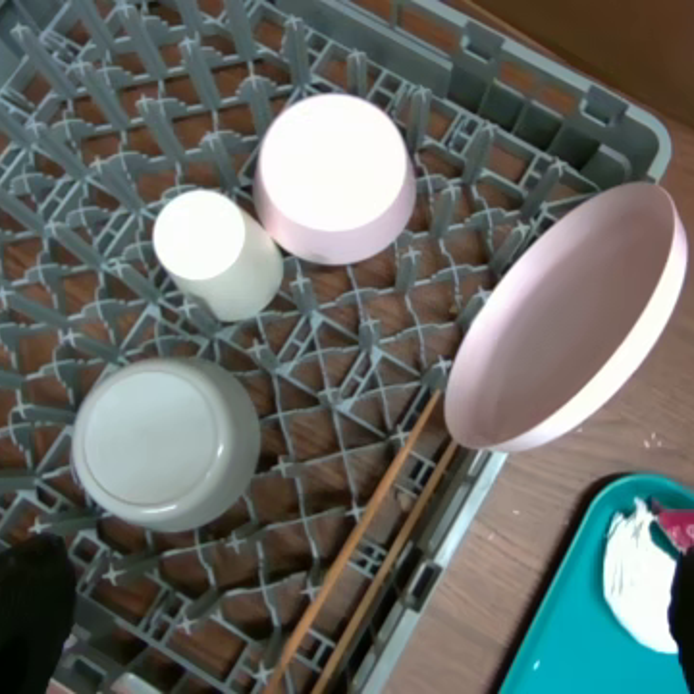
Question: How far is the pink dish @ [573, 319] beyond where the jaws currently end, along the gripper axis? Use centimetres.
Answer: Around 28.5 centimetres forward.

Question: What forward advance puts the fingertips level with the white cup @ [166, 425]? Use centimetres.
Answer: Around 24.8 centimetres forward.

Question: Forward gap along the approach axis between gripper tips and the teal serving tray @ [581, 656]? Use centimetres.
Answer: About 23.6 centimetres.

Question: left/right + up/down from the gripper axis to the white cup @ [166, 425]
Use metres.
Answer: Aligning the claw with the white cup @ [166, 425] in the end effector's frame takes 0.126 metres left and 0.135 metres down.

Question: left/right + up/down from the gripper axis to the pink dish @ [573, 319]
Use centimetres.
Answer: The gripper should go 12.2 centimetres right and 8.2 centimetres down.

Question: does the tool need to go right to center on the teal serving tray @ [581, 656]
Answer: Yes.

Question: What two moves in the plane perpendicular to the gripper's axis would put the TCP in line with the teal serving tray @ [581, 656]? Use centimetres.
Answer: Go 14.8 centimetres right and 32.5 centimetres down.

